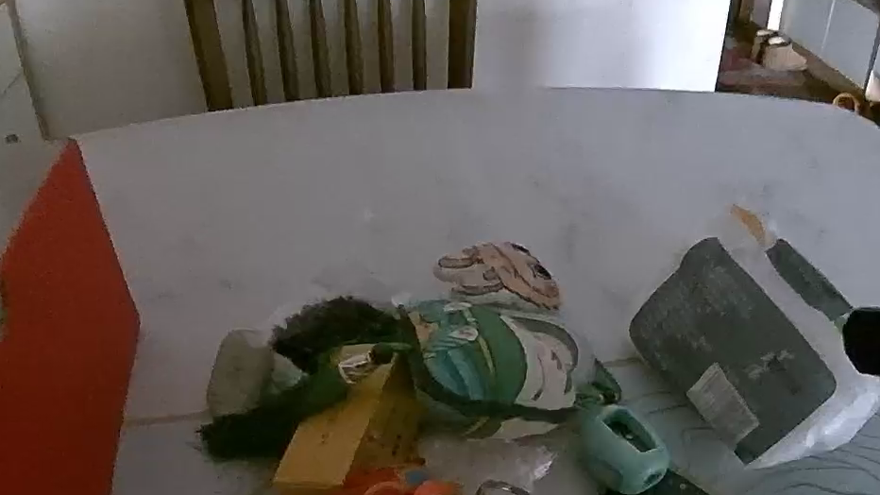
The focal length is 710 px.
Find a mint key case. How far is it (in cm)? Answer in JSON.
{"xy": [624, 445], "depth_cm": 26.0}
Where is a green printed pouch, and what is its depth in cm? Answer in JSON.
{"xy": [499, 361], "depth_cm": 22.2}
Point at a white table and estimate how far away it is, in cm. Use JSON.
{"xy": [491, 154], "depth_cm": 44.7}
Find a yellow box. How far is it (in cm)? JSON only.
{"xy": [348, 436], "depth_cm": 23.8}
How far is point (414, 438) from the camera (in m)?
0.27
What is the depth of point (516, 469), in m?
0.26
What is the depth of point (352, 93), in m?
1.09
